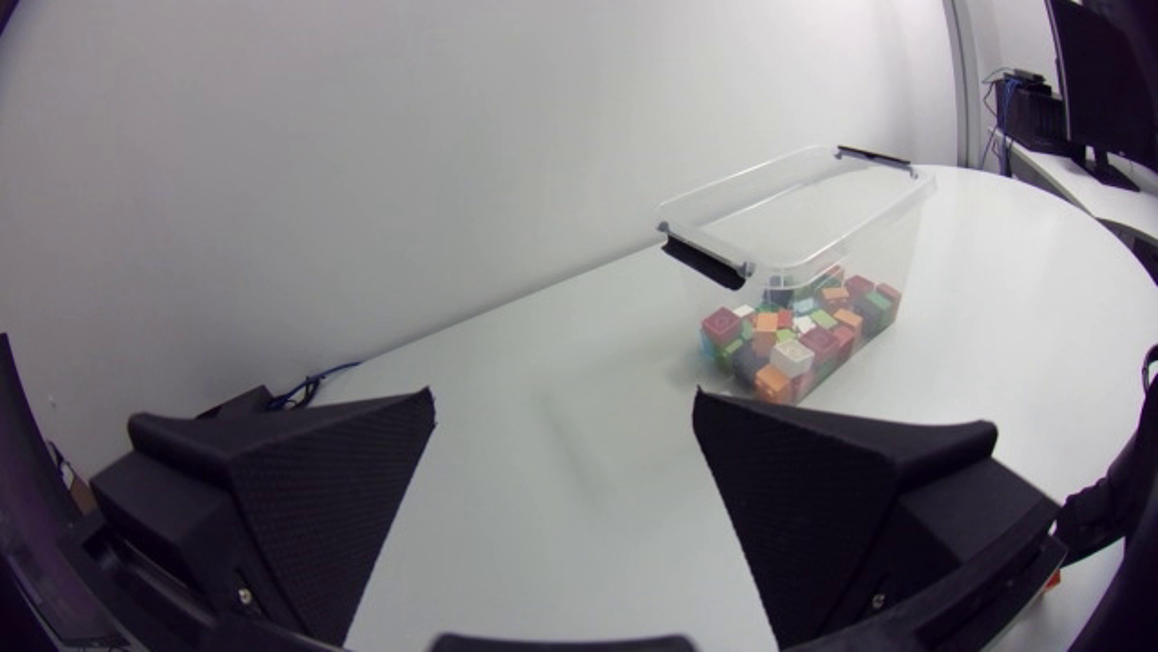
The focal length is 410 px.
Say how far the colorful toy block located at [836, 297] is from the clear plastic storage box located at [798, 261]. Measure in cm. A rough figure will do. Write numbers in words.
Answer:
nine centimetres
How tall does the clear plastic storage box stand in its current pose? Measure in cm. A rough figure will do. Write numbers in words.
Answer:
eighteen centimetres
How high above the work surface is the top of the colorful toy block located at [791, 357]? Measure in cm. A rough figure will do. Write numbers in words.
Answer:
eight centimetres
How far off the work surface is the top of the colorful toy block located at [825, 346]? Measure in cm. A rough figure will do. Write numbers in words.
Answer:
eight centimetres
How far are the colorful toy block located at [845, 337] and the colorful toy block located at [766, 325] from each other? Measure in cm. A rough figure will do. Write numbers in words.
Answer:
eleven centimetres
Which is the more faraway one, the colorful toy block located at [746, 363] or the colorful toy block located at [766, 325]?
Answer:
the colorful toy block located at [746, 363]
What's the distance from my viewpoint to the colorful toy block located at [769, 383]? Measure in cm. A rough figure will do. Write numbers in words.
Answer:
thirty-four centimetres
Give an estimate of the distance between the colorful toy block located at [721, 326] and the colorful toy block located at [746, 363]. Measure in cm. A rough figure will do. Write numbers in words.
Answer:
four centimetres
